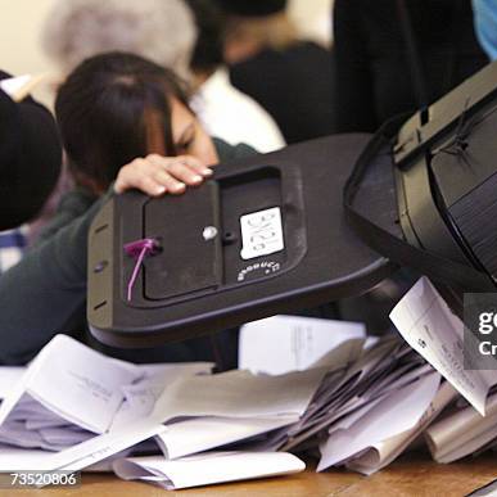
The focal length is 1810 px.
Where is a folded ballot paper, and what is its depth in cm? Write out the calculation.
Pixel: (207, 469)
Opposite edges: (114, 471), (305, 464)
Size in pixels = √((305 − 114)² + (471 − 464)²) = 191 px
Actual size ≈ 17.0 cm
Distance = focal length × actual size ÷ size in pixels = 1810 × 17.0 ÷ 191 = 161.1 cm
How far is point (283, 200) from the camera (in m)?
1.717
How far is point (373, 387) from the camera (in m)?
1.712
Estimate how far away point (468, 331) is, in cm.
163.2
